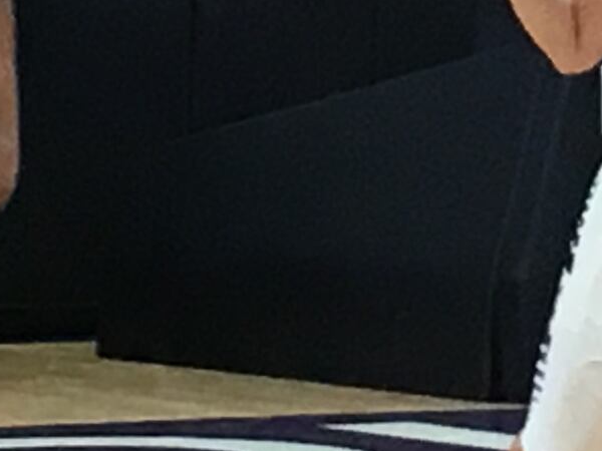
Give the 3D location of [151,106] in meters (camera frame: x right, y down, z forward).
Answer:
(-0.53, -0.42, 10.78)

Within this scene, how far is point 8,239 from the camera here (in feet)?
34.7

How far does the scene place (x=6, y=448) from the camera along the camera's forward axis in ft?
26.5

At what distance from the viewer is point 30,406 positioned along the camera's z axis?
9.04 m

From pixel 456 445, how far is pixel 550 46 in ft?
11.2

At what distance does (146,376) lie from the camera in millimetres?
9976

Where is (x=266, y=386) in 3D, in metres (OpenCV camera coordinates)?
(-0.11, 0.51, 9.78)

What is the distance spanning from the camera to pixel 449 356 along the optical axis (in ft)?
31.0

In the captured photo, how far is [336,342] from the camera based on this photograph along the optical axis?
9.82 metres

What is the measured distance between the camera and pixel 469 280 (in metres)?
9.33

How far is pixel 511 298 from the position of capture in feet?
30.2

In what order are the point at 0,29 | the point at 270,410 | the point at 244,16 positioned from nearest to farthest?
the point at 0,29
the point at 270,410
the point at 244,16

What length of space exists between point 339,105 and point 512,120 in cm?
80

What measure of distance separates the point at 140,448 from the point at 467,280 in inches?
62.1

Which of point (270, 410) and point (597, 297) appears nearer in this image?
point (597, 297)

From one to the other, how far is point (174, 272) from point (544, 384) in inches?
205

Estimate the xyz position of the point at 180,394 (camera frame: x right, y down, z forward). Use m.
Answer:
(-0.38, 0.53, 9.50)

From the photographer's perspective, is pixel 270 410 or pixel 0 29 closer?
pixel 0 29

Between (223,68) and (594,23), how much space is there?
18.9 ft

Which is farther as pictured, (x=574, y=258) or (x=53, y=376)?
(x=53, y=376)

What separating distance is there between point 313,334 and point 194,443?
1.66 meters

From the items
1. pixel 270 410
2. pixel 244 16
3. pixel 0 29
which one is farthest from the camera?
pixel 244 16

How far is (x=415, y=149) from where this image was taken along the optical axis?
9537mm
